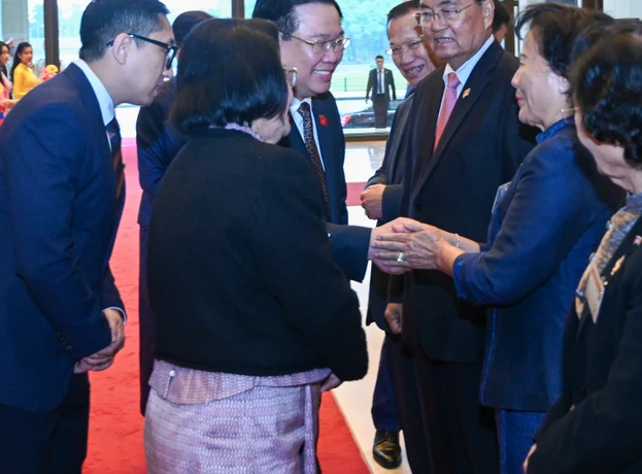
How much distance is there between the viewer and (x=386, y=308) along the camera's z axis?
130 inches

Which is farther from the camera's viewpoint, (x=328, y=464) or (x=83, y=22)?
(x=328, y=464)

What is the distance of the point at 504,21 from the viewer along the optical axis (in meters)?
3.24

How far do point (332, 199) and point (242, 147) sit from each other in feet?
4.14

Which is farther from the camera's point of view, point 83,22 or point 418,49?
point 418,49

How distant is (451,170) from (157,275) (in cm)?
107

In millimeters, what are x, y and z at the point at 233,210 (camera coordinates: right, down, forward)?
(-162, -49, 1762)

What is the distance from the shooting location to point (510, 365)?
2140mm

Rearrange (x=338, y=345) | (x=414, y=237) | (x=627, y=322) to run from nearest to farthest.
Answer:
(x=627, y=322), (x=338, y=345), (x=414, y=237)

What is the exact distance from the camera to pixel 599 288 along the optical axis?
155 cm

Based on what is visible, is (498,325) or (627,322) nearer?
(627,322)

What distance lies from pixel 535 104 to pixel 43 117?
108 cm

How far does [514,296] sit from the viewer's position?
2063mm

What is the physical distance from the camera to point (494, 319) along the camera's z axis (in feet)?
7.25

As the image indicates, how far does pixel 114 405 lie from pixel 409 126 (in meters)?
2.16

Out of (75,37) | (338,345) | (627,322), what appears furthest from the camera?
(75,37)

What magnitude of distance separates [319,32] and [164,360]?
138 centimetres

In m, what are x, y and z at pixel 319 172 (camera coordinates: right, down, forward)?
(0.00, -0.20, 2.97)

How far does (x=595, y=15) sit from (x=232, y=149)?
87 cm

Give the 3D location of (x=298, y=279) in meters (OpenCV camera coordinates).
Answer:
(-0.04, 0.08, 1.78)

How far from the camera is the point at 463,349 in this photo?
2.64 m

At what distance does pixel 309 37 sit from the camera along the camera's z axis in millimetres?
2942

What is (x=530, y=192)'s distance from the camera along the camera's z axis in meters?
2.01
